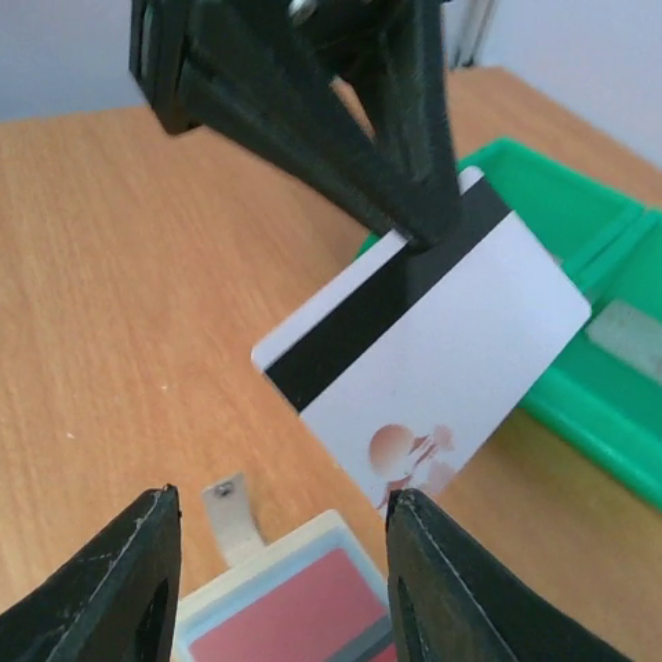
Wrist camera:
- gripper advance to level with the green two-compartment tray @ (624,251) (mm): 259
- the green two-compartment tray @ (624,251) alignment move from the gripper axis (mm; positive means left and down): -216, 33
